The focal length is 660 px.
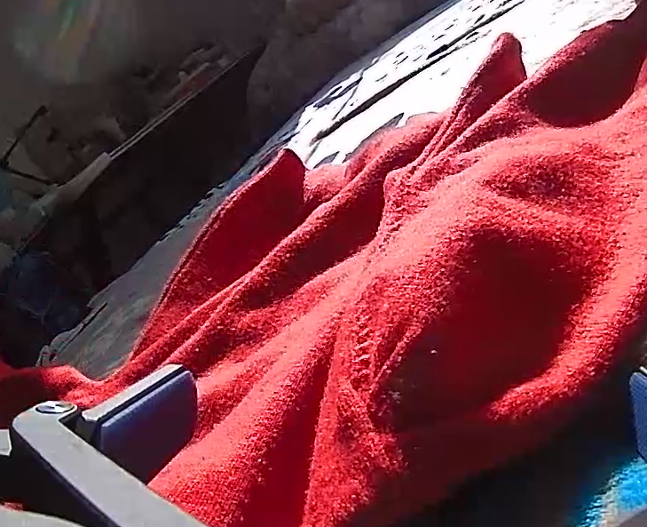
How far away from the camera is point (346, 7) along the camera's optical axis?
146.4 centimetres

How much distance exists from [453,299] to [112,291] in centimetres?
97.1

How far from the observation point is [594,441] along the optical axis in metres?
0.130

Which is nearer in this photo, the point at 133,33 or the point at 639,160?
the point at 639,160

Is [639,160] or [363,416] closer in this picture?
[363,416]

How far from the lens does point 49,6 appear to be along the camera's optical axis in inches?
89.58

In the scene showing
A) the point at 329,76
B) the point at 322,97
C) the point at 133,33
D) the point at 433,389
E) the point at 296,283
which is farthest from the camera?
the point at 133,33

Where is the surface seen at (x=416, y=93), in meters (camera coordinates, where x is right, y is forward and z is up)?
(0.087, 0.611, 0.161)

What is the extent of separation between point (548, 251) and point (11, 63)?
2.374 meters

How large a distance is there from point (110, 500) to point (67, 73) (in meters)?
2.431

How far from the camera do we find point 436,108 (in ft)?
1.666

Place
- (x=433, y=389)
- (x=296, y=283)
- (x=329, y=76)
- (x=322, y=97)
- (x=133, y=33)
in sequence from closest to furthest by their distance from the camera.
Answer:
1. (x=433, y=389)
2. (x=296, y=283)
3. (x=322, y=97)
4. (x=329, y=76)
5. (x=133, y=33)

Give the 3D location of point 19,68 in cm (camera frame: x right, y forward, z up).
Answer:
(-110.7, 211.8, 66.4)

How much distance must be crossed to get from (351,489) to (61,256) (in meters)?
1.636

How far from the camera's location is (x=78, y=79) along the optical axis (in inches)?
87.86

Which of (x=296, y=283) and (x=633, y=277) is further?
(x=296, y=283)

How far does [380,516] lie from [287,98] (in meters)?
1.539

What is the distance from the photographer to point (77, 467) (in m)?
0.080

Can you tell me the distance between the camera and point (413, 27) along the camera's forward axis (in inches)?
49.08

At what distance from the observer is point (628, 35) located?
284mm

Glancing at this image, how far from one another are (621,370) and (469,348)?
0.037 meters

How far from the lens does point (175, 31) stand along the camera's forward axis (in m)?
2.210

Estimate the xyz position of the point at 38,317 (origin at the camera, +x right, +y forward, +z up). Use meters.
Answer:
(-0.670, 1.449, -0.133)
